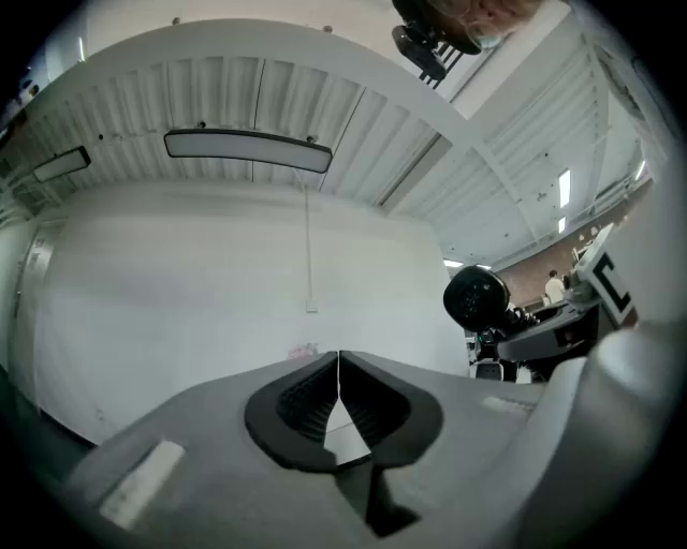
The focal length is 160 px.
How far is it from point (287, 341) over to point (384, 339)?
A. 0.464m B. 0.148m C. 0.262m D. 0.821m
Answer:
D.
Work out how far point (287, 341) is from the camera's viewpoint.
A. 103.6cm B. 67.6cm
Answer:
A.
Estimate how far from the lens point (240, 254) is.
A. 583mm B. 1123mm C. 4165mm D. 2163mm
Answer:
B.
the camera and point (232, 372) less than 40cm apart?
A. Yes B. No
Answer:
B.
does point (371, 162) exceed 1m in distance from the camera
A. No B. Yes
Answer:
B.
